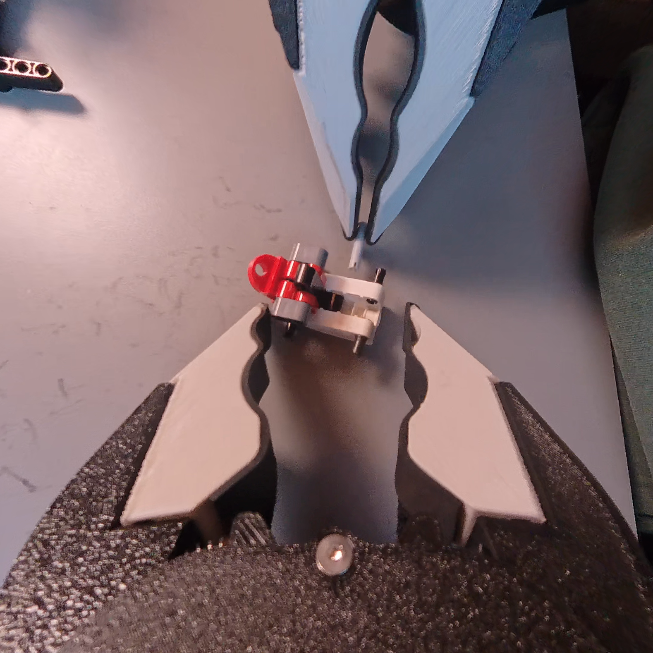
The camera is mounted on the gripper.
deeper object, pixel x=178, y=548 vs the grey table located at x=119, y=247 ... the grey table located at x=119, y=247
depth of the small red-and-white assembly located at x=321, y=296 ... 0.15 m
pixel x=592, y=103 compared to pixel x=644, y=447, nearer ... pixel x=644, y=447
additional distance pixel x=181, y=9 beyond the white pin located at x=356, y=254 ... 0.03 m
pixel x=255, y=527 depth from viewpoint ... 0.06 m
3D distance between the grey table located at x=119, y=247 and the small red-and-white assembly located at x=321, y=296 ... 0.09 m
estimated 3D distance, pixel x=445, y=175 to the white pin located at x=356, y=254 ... 0.07 m
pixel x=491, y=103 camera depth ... 0.19 m
